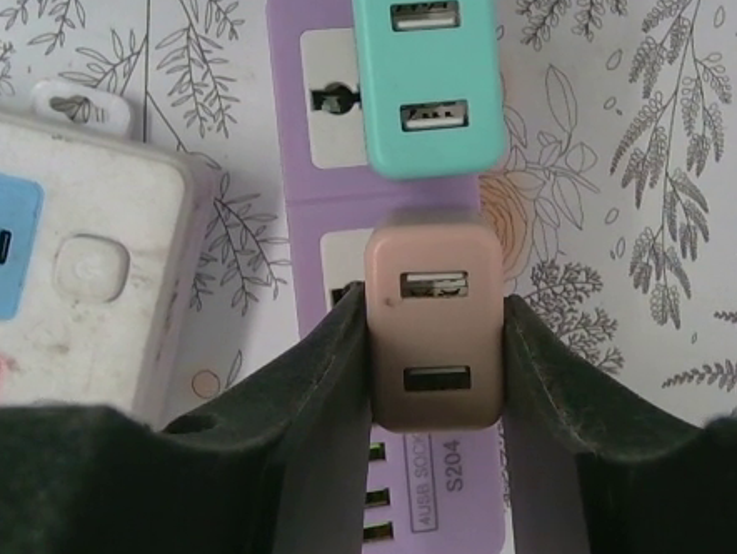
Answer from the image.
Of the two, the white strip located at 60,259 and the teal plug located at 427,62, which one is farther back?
The white strip
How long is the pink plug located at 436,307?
1.6 inches
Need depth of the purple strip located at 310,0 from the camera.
5.6 inches
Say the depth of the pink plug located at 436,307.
4.8 inches
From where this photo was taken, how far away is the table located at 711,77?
8.1 inches
